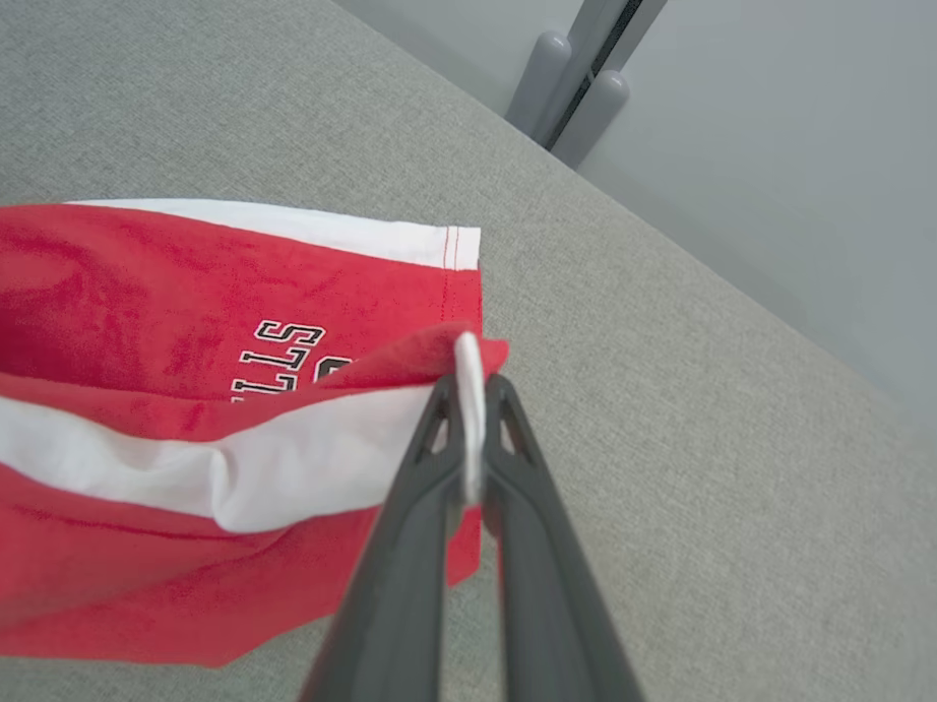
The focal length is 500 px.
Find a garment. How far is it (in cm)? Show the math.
Location: (135, 372)
Edge pixels: (139, 661), (157, 200)
Apparent size = √((157 - 139)² + (661 - 200)²) = 461 px
Physical size ≈ 18.3 cm
Distance = focal length · physical size / apparent size = 500 · 18.3 / 461 = 19.8 cm
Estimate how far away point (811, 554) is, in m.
0.254
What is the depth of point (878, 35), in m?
0.348
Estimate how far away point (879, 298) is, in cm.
50.9
